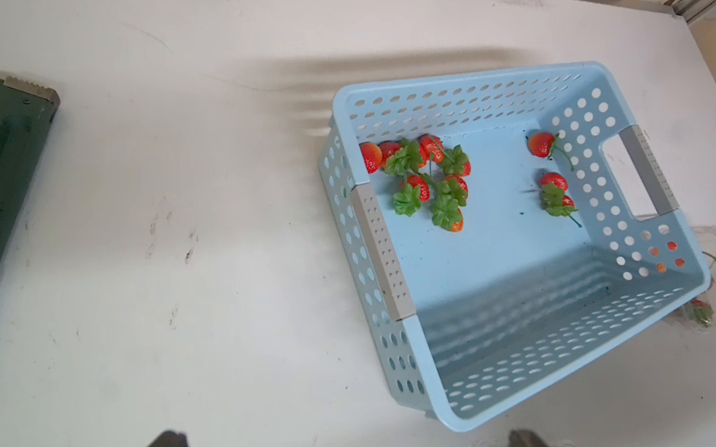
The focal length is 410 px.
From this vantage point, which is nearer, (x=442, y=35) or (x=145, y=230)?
(x=145, y=230)

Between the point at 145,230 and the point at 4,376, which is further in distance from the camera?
the point at 145,230

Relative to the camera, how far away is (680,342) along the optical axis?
436mm

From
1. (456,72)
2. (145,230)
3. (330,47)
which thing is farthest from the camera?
(456,72)

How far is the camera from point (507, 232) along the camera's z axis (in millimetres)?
390

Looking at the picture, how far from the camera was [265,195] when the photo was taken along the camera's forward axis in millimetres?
316

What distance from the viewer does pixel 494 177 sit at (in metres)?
0.406

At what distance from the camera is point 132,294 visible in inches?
10.31

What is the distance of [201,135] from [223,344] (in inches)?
5.82

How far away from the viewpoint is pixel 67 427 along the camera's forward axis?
230 millimetres

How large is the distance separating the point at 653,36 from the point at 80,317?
0.786 m

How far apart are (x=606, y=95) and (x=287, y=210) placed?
0.313 metres

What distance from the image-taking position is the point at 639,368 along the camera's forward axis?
40.4cm

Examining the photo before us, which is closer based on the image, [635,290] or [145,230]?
[145,230]

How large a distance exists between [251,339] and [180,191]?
112mm

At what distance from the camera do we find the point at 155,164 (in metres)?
0.292

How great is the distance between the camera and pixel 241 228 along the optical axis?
301 mm

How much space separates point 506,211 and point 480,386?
177 mm

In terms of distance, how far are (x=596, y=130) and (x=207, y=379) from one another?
1.310 ft

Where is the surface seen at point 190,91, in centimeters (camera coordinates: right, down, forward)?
(-13.3, -9.8, 31.9)

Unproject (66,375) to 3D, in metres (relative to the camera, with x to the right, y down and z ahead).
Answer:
(-0.171, 0.083, 0.237)

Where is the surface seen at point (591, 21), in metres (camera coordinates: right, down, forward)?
(0.323, -0.263, 0.571)

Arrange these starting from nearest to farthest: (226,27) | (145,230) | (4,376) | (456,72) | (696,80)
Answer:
1. (4,376)
2. (145,230)
3. (226,27)
4. (456,72)
5. (696,80)
